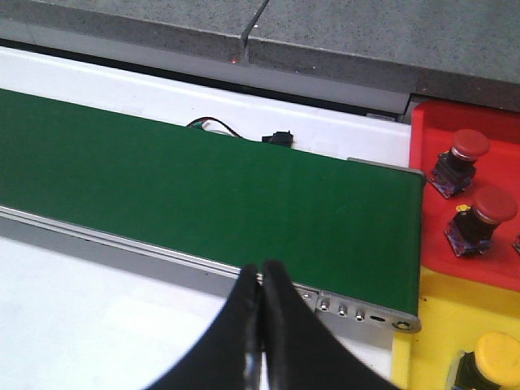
Input: Would cropping away the right half of this picture keep the part of the yellow tray at x=459, y=309 in view?
Output: no
Input: From the camera's view, which way, left or right, would the red button at x=496, y=203 need to slide to meet the gripper?
Output: left
